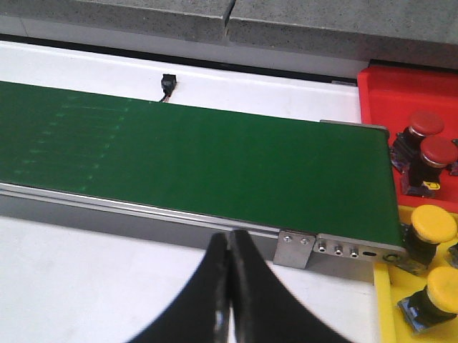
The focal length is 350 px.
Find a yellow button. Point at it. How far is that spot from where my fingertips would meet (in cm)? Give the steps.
Where the fingertips would meet: pixel (236, 259), depth ≈ 11.7 cm
Yellow button: pixel (434, 225), depth ≈ 31.6 cm
Forward = object depth - fingertip depth = 31.6 - 11.7 = 19.9 cm
Right of the fingertips ≈ 18.2 cm
Down from the fingertips ≈ 2.3 cm
Straight-line distance = √(forward² + right² + down²) = √(19.9² + 18.2² + 2.3²) = 27.1 cm
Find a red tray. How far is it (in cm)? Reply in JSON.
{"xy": [391, 92], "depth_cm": 54.9}
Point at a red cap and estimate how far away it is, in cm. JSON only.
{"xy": [426, 123], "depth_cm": 40.1}
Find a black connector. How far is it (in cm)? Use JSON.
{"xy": [169, 80], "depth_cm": 55.2}
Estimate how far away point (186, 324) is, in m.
0.066
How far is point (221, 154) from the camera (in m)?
0.379
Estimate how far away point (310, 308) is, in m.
0.344
